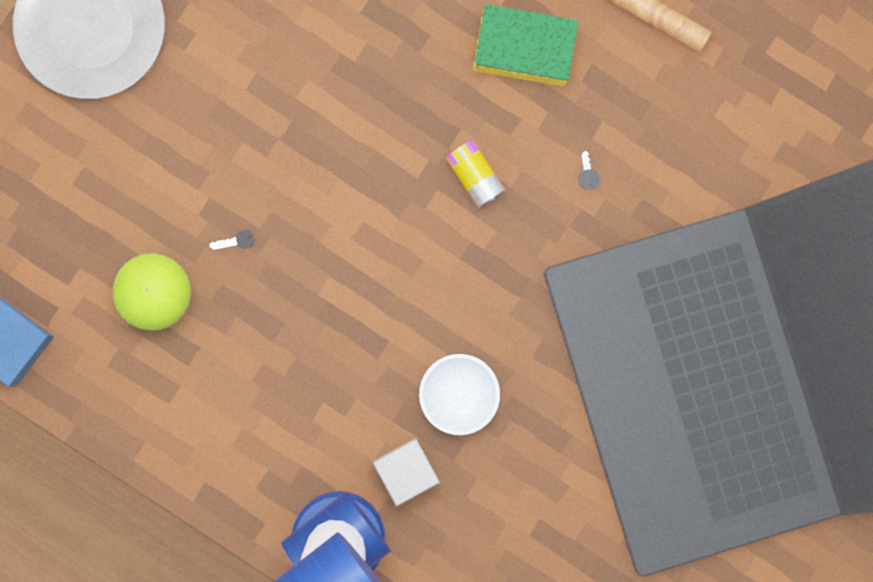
What's the depth of the key at (x=237, y=240) in this frame?
The distance between the lens and the key at (x=237, y=240) is 1.61 m.
Let me know whether the bowl at (x=459, y=394) is farther from the camera than 1 m.
yes
How far away does the surface at (x=843, y=346) sit from the point where this was shot?
In camera coordinates, the surface at (x=843, y=346) has a depth of 1.54 m.
Ranking the surface at (x=45, y=476) and the block at (x=406, y=472) by distance from the camera, which comes out farther?
For the surface at (x=45, y=476) versus the block at (x=406, y=472), the deeper object is the surface at (x=45, y=476).
Please report the distance between the lens and the laptop at (x=730, y=370).
The z-distance from the camera to the laptop at (x=730, y=370) is 1.61 m.
Find out if the surface at (x=135, y=325) is farther than 0.6 m from the camera
yes
distance from camera to the surface at (x=628, y=328)?
From where the picture was taken, the surface at (x=628, y=328) is about 1.61 m away.
